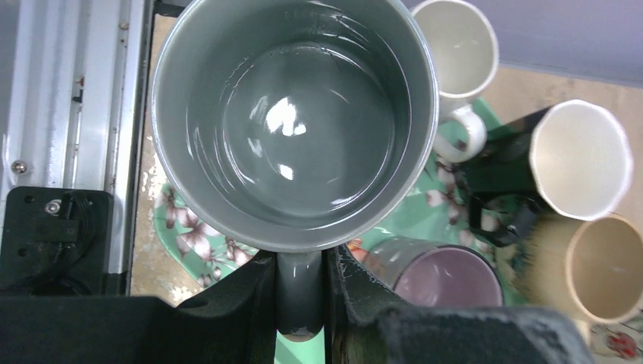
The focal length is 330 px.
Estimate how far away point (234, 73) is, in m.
0.127
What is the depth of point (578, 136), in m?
0.221
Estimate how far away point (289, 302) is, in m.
0.114
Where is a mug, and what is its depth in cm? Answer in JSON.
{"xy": [296, 114], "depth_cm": 13.5}
